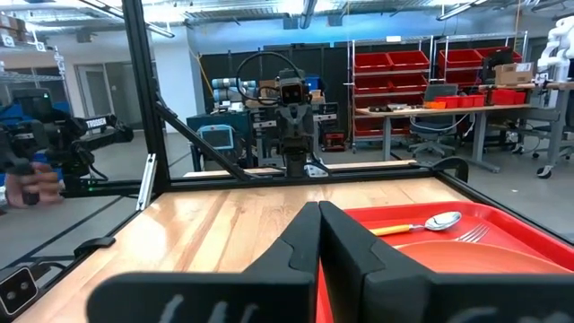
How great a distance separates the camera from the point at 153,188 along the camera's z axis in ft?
2.437

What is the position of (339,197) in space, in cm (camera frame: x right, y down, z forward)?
(11.5, 8.0, 64.8)

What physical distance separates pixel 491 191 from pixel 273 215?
2.296 meters

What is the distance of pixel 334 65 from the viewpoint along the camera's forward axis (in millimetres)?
3530

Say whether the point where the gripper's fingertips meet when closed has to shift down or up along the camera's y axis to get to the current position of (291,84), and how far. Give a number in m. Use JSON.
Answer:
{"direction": "up", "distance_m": 0.173}

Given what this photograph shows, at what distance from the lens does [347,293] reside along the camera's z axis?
0.230 ft

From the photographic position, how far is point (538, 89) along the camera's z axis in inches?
97.14

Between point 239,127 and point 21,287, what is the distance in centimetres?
201.0

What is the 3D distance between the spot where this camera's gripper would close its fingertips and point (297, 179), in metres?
0.632

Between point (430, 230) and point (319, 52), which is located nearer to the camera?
point (430, 230)

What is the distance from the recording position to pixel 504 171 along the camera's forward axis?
8.606 feet

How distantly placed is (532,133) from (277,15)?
3453mm

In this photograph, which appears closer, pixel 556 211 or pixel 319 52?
pixel 556 211

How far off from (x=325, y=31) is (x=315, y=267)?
4.703m

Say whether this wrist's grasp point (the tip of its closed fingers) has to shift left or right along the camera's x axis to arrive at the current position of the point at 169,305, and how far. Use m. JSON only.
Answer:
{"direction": "left", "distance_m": 0.026}

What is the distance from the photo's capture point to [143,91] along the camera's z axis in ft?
2.228

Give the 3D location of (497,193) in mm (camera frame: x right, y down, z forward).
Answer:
(1594, 242, 2210)

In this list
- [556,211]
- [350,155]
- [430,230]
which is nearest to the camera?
[430,230]

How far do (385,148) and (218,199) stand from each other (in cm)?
246.4

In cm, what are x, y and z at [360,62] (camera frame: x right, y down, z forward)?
(86.0, -115.9, 342.6)

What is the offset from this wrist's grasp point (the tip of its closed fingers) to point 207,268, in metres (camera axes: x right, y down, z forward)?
(-0.127, 0.138, 0.317)

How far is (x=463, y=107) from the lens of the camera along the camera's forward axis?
103.88 inches

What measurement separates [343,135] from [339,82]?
0.643 m

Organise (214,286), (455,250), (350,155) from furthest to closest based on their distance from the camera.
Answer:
(350,155), (455,250), (214,286)

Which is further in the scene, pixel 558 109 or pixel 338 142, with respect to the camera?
pixel 338 142

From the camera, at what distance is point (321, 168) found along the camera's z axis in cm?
76.6

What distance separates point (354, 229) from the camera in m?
0.081
